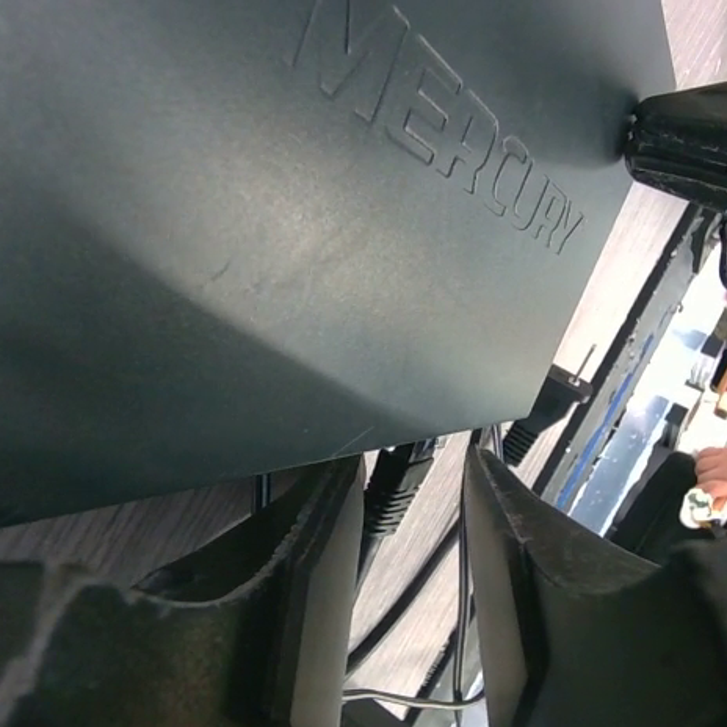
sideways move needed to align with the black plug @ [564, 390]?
About 5.6 centimetres to the right, I think.
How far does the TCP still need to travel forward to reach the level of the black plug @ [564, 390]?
Something like 5.8 centimetres.
